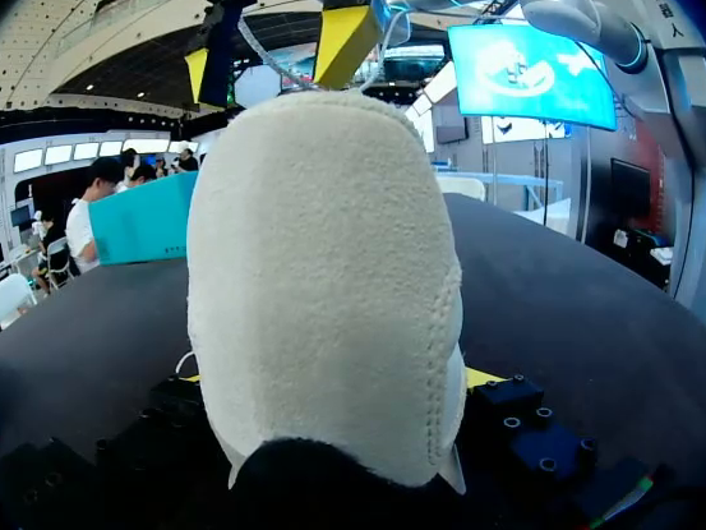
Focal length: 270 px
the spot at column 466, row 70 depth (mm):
1220
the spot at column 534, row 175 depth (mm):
2948
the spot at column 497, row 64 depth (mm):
1100
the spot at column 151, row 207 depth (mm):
352
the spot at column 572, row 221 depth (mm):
1382
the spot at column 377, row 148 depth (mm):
45
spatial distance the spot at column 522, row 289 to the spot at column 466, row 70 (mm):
1648
